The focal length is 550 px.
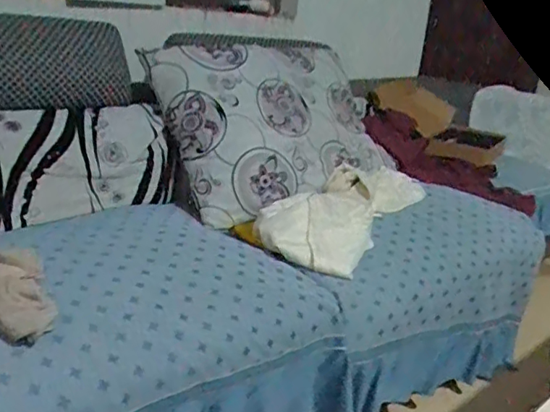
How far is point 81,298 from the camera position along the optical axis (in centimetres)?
95.8

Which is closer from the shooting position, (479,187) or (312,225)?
(312,225)

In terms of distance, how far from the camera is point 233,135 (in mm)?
1464

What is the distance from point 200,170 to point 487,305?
876mm

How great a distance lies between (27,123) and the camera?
125.8 centimetres

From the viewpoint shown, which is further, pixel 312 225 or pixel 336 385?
pixel 312 225

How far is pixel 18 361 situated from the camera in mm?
815

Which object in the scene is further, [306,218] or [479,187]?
[479,187]

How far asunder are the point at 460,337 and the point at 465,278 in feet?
0.584

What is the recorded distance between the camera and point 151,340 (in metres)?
0.932

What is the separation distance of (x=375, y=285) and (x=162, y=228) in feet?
1.659

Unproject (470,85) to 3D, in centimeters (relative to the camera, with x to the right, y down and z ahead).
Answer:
(89.2, -55.1, 252.0)

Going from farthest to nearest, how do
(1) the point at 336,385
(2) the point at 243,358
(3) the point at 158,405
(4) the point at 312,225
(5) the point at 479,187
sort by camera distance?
1. (5) the point at 479,187
2. (4) the point at 312,225
3. (1) the point at 336,385
4. (2) the point at 243,358
5. (3) the point at 158,405

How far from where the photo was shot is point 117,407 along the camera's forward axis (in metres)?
0.862

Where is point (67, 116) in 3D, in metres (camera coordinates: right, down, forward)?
(-0.528, -0.230, 1.404)

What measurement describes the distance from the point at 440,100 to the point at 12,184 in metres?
2.002

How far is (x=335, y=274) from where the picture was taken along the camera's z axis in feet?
4.204

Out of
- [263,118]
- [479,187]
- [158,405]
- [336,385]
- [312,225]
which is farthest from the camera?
[479,187]

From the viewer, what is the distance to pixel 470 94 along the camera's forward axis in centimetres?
253.0

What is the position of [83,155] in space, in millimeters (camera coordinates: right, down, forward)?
(-460, -121, 1324)

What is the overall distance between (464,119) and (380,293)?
1.596 meters

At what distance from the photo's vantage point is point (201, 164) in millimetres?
1439

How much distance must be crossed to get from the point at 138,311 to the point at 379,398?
620 mm
